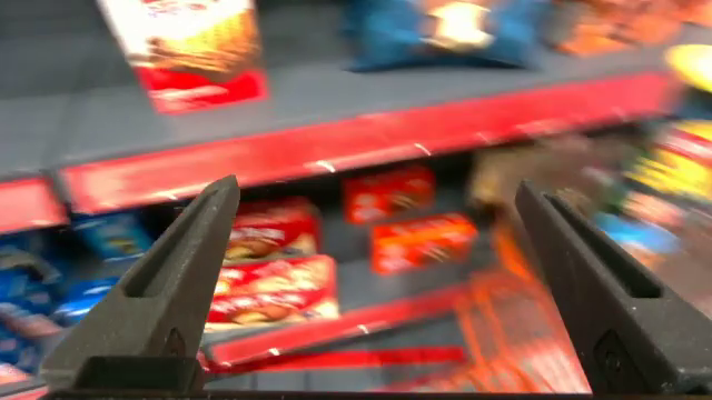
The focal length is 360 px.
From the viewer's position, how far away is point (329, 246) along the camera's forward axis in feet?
2.340

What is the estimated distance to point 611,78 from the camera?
0.384m

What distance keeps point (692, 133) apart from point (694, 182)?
42 millimetres

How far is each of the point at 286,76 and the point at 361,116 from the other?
10.2 centimetres

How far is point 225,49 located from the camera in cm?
31.8

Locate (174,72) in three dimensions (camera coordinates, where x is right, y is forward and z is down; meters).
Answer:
(-0.160, 0.322, -0.113)

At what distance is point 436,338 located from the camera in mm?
949

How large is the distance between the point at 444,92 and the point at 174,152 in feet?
0.842

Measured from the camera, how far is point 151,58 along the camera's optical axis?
310 millimetres

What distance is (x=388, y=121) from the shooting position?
0.344 meters

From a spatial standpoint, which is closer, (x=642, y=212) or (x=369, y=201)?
(x=642, y=212)

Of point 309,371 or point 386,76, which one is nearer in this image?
point 386,76

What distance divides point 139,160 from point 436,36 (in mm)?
296

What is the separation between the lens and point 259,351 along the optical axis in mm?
621

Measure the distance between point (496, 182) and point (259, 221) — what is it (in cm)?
39.3

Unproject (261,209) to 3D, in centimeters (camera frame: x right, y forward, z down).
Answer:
(-16.0, 63.1, 1.8)

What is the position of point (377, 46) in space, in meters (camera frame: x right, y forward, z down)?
(0.023, 0.364, -0.154)

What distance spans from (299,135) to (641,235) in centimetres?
32.8

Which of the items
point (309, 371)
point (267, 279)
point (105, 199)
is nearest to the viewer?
point (105, 199)

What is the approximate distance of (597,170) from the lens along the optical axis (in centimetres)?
38.5

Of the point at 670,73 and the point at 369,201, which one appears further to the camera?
the point at 369,201

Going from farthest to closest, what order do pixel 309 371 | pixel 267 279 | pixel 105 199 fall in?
1. pixel 309 371
2. pixel 267 279
3. pixel 105 199

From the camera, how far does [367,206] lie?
728mm
